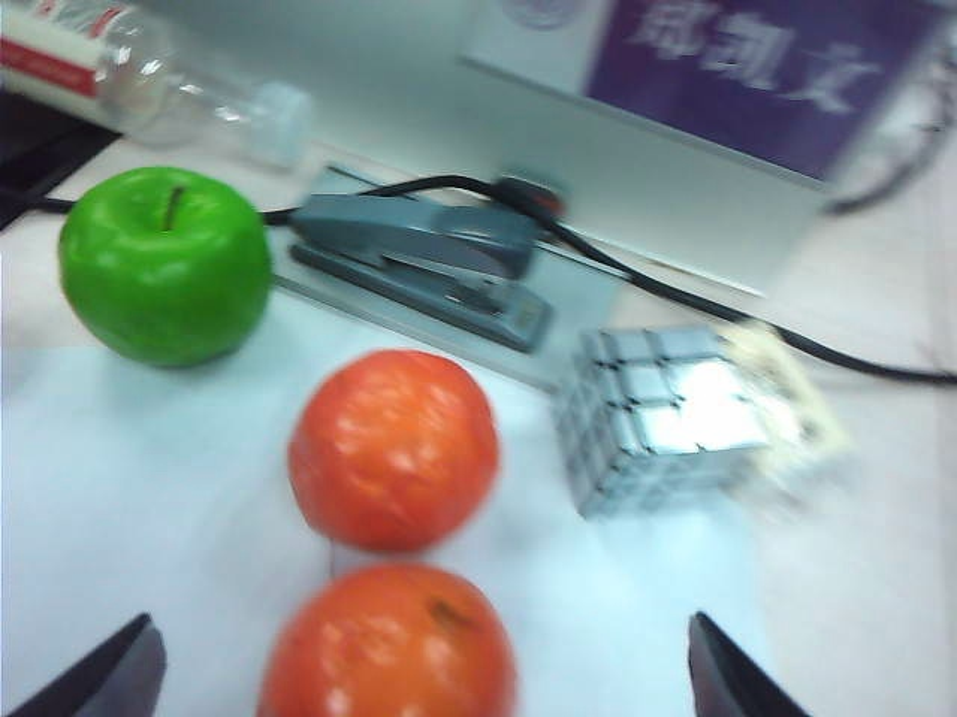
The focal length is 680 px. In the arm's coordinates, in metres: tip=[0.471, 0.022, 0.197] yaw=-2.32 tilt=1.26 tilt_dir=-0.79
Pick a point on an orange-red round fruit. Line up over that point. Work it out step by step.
Orange-red round fruit: pixel (394, 447)
Where the gripper would land: below the picture
Gap right in the picture ≈ -0.010 m
Gap up in the picture ≈ 0.085 m
Picture right, in the arm's axes = (cos(yaw), sin(yaw)) = (cos(-2.32), sin(-2.32)) = (-0.681, -0.732)
Picture up, in the arm's axes = (-sin(yaw), cos(yaw)) = (0.732, -0.681)
Move = gap right × picture right + gap up × picture up = -0.010 × (-0.681, -0.732) + 0.085 × (0.732, -0.681) = (0.069, -0.051) m
Target = tip + move = (0.471, 0.022) + (0.069, -0.051) = (0.540, -0.029) m
Distance to move = √(0.069² + (-0.051)²) = 0.086 m
Lined up before the move (within 0.02 m)? 0.086 ≥ 0.02, so no
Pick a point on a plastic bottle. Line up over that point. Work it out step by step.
Plastic bottle: pixel (100, 60)
Where the gripper would land: below the picture
Gap right in the picture ≈ -0.179 m
Gap up in the picture ≈ 0.292 m
Picture right, in the arm's axes = (cos(yaw), sin(yaw)) = (cos(-2.32), sin(-2.32)) = (-0.681, -0.732)
Picture up, in the arm's axes = (-sin(yaw), cos(yaw)) = (0.732, -0.681)
Move = gap right × picture right + gap up × picture up = -0.179 × (-0.681, -0.732) + 0.292 × (0.732, -0.681) = (0.336, -0.068) m
Target = tip + move = (0.471, 0.022) + (0.336, -0.068) = (0.807, -0.046) m
Distance to move = √(0.336² + (-0.068)²) = 0.343 m
Lined up before the move (within 0.02 m)? 0.343 ≥ 0.02, so no
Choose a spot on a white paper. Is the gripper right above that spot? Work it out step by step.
White paper: pixel (147, 496)
Where the gripper would land: below the picture
Gap right in the picture ≈ -0.105 m
Gap up in the picture ≈ 0.096 m
Picture right, in the arm's axes = (cos(yaw), sin(yaw)) = (cos(-2.32), sin(-2.32)) = (-0.681, -0.732)
Picture up, in the arm's axes = (-sin(yaw), cos(yaw)) = (0.732, -0.681)
Move = gap right × picture right + gap up × picture up = -0.105 × (-0.681, -0.732) + 0.096 × (0.732, -0.681) = (0.142, 0.011) m
Target = tip + move = (0.471, 0.022) + (0.142, 0.011) = (0.613, 0.033) m
Distance to move = √(0.142² + 0.011²) = 0.142 m
Lined up (within 0.02 m)? 0.142 ≥ 0.02, so no
